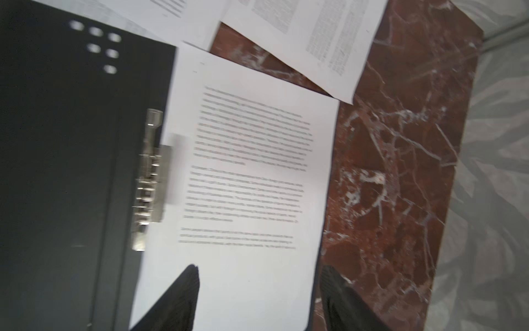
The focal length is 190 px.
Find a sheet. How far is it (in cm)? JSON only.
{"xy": [186, 21], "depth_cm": 20.3}
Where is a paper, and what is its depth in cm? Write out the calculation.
Position in the image: (248, 128)
Opposite edges: (168, 187), (324, 214)
Span in the image = sqrt((324 - 168)^2 + (214 - 187)^2) = 158 px
True span ≈ 19.9 cm
Distance = focal length * true span / span in the image = 190 * 19.9 / 158 = 23.9 cm
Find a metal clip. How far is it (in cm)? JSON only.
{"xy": [151, 186], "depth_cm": 19.4}
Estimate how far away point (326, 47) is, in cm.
25.6
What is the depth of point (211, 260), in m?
0.213
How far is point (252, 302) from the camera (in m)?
0.229
